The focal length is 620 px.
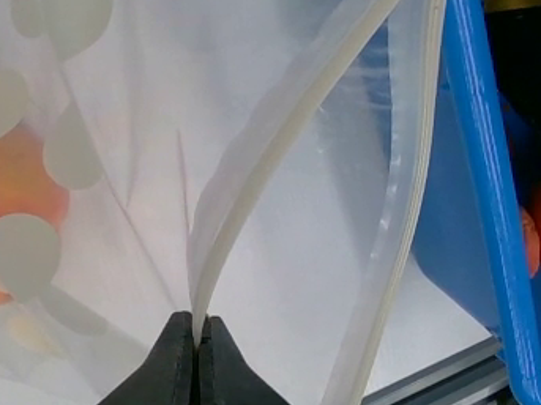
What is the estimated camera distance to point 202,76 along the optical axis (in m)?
0.325

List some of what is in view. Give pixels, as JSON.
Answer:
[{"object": "zipper", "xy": [295, 112]}]

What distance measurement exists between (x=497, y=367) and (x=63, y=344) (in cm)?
34.2

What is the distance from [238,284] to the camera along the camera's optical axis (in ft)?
1.222

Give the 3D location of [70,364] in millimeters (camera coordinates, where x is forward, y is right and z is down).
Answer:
(327, -111, 90)

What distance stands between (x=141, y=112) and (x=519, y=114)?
6.97 inches

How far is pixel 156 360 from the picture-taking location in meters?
0.105

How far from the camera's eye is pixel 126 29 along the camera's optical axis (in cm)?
30.5

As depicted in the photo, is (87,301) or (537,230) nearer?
(87,301)

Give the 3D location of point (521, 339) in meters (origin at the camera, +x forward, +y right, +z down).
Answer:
(0.303, 0.120, 0.066)

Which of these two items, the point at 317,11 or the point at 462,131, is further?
the point at 317,11

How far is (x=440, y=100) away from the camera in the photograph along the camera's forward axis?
278mm

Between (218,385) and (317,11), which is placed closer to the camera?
(218,385)

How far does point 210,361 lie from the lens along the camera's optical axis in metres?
0.107

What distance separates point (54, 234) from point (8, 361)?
0.080 m

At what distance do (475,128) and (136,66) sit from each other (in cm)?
16.4

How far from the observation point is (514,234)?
279 millimetres

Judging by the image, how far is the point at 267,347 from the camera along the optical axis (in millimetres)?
393
